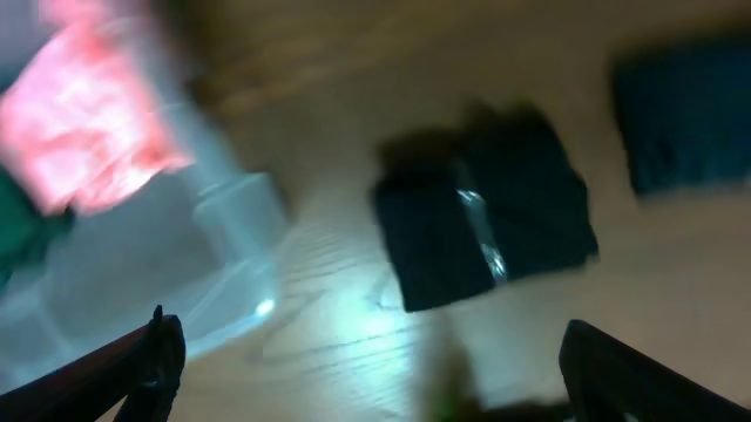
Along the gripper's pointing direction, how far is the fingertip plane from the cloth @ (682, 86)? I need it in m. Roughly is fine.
It's 0.24 m.
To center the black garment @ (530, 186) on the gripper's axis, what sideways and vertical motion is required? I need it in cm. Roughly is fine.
You'd move 13 cm to the right and 4 cm down.
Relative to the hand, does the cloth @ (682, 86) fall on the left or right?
I'm going with right.
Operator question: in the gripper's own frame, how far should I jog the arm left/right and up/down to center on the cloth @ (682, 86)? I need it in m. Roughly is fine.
The alignment correction needed for the cloth @ (682, 86) in gripper coordinates is 0.24 m to the right and 0.04 m up.
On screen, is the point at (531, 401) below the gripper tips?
Yes.
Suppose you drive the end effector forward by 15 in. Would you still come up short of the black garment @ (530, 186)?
no
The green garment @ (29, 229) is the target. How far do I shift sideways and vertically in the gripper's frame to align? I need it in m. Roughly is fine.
To center the green garment @ (29, 229) on the tool axis, the gripper moves 0.33 m to the left and 0.10 m down.
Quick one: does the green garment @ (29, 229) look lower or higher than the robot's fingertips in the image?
The green garment @ (29, 229) is higher in the image.
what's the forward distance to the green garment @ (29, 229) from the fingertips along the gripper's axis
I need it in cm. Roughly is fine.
24 cm more.
